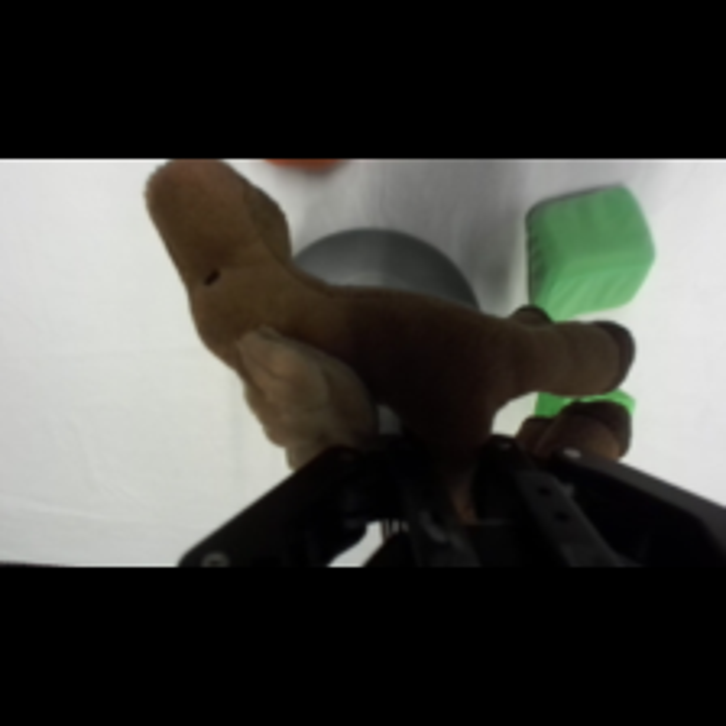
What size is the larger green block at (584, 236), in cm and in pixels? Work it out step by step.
Real size ≈ 9.3 cm
Edge pixels: (574, 196), (602, 309)
Size in the image = √((602 − 574)² + (309 − 196)²) = 116 px
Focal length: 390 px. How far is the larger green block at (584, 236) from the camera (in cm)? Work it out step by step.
Distance = focal length × real size ÷ size in the image = 390 × 9.3 ÷ 116 = 31.3 cm
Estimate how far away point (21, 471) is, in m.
0.447
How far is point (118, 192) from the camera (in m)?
0.339
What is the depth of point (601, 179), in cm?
31.1
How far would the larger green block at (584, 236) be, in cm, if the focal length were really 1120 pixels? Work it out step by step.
Distance = focal length × real size ÷ size in the image = 1120 × 9.3 ÷ 116 = 89.8 cm
